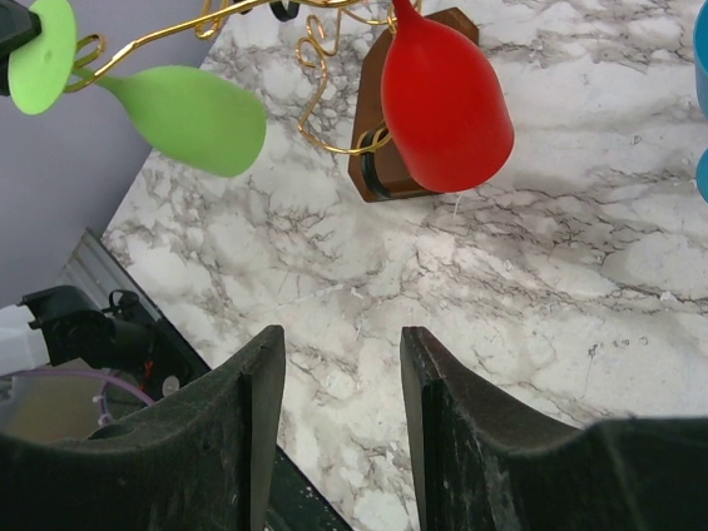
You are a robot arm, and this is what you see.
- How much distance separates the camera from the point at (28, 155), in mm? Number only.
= 724
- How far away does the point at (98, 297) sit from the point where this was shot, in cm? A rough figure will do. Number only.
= 76
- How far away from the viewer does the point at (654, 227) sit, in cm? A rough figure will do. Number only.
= 37
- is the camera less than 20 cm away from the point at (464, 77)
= no
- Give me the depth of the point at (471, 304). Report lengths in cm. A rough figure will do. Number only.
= 44
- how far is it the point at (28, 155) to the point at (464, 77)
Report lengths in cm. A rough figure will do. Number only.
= 69
